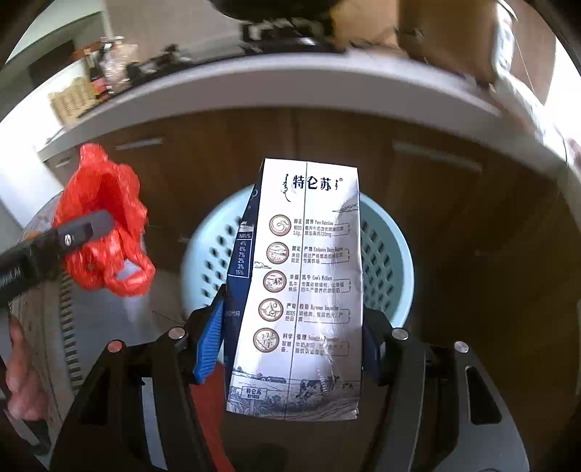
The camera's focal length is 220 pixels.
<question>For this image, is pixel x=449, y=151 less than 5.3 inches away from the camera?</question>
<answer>No</answer>
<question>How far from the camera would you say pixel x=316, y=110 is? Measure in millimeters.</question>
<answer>237 millimeters or so.</answer>
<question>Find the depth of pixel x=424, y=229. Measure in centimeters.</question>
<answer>35.8 centimeters or so.</answer>
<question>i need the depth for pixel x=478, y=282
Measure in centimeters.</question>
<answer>Pixel x=478, y=282 sits about 36.6 centimeters away.</answer>
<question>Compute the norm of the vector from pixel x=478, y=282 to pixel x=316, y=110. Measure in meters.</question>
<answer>About 0.490 meters, straight-line.</answer>
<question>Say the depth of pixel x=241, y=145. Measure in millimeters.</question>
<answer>Pixel x=241, y=145 sits about 307 millimeters away.</answer>
